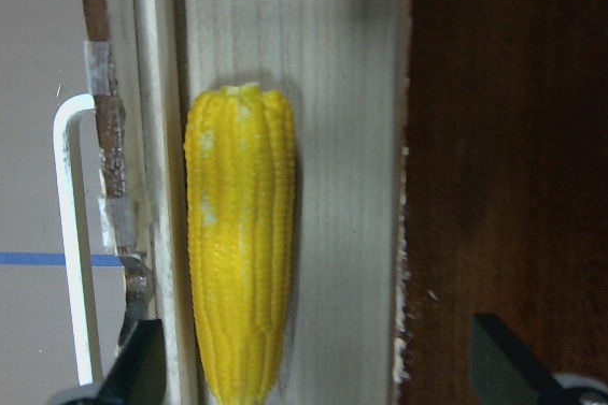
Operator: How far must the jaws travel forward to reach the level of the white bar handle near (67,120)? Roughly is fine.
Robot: 81 millimeters
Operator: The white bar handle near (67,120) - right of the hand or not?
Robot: no
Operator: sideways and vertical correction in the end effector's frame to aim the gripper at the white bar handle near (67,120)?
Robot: 110 millimeters left, 62 millimeters up
